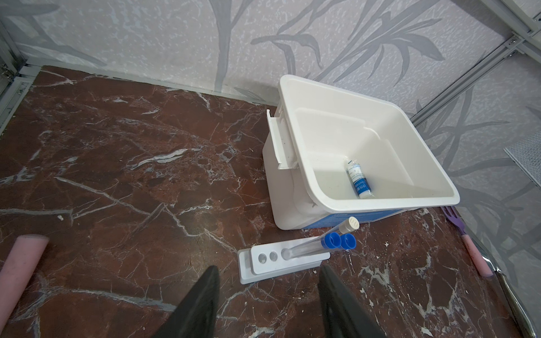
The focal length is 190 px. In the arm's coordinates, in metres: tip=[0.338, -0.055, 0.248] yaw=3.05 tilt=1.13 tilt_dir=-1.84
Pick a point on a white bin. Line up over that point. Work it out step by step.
White bin: at (329, 124)
Where the gripper would land: (210, 305)
Error right in the picture ≈ 0.205 m
Error up in the picture ≈ 0.324 m
Picture right, in the arm's axes = (cos(yaw), sin(yaw)) = (cos(3.05), sin(3.05)) = (-0.996, 0.091)
Picture up, in the arm's axes = (-sin(yaw), cos(yaw)) = (-0.091, -0.996)
Move = error right × picture right + error up × picture up = 0.205 × (-0.996, 0.091) + 0.324 × (-0.091, -0.996) = (-0.234, -0.304) m
New position = tip + move = (0.338, -0.055) + (-0.234, -0.304) = (0.104, -0.359) m
Distance to move = √((-0.234)² + (-0.304)²) = 0.384 m
Lined up before moving (within 0.02 m)? 0.384 ≥ 0.02, so no
